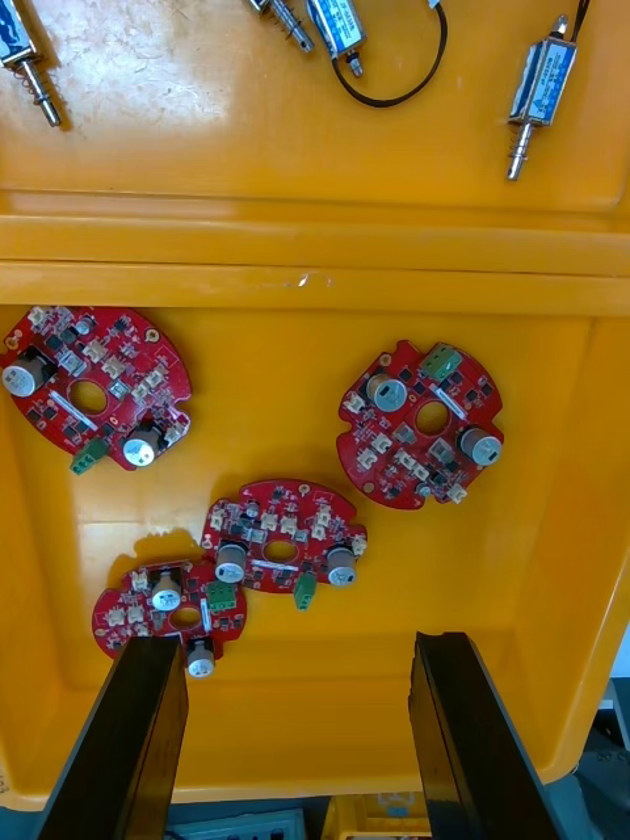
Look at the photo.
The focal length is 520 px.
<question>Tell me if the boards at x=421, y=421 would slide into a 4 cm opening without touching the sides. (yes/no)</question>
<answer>No.</answer>
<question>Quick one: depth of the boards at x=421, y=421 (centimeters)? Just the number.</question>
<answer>27.6</answer>
